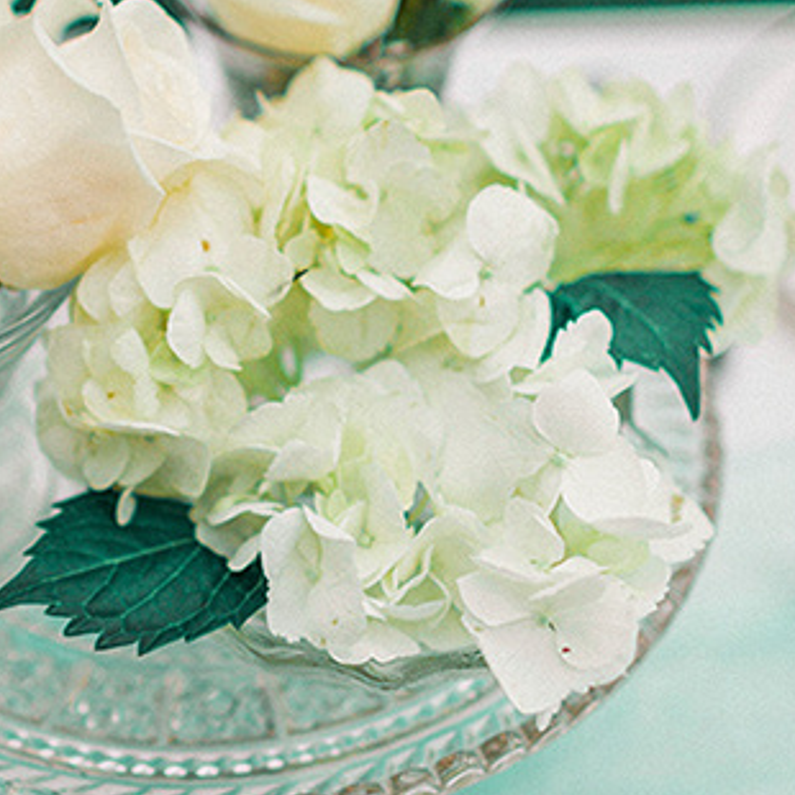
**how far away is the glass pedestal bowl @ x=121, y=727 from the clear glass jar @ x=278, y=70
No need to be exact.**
Around 17 centimetres

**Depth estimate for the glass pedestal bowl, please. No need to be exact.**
Around 63 centimetres

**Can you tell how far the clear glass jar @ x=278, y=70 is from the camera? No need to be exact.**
Around 66 centimetres

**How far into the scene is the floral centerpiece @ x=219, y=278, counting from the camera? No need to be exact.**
Around 56 centimetres

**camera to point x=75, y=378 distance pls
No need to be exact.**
Around 57 centimetres

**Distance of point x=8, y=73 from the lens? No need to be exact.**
Around 55 centimetres

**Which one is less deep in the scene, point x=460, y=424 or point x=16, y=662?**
Point x=460, y=424

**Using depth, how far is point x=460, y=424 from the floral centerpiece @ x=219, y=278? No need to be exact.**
Around 6 centimetres

